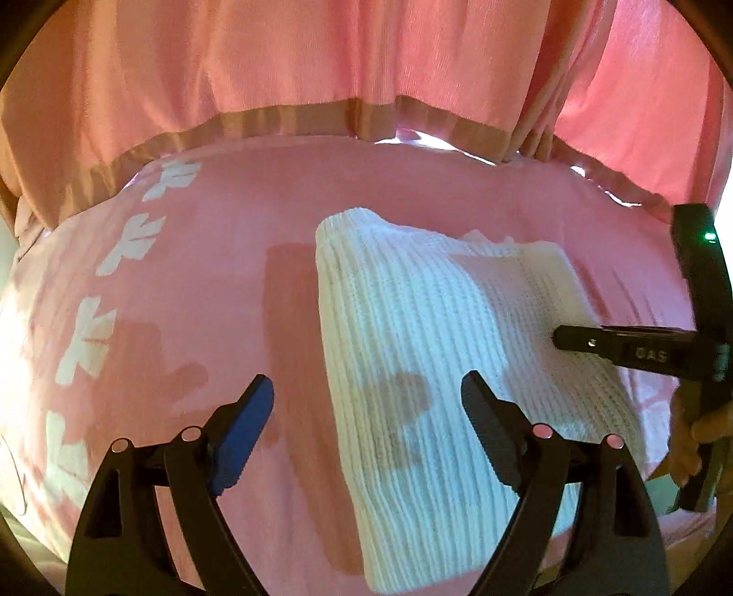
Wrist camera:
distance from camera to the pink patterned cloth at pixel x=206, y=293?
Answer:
23.4 centimeters
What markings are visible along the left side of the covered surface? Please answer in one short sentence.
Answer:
A row of pale, bow-like shapes runs along the left side.
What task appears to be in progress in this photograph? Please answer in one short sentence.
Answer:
Two grippers appear to be handling a white garment, possibly to fold or arrange it.
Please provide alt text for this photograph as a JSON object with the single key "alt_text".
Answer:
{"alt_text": "A white ribbed garment lies on a pink covered surface below a pink curtain, with black gripper jaws in the foreground and a second, hand-held gripper at the right."}
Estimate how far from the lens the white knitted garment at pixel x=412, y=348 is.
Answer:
14.9 centimeters
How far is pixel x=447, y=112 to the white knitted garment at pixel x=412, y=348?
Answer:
43.0 centimeters
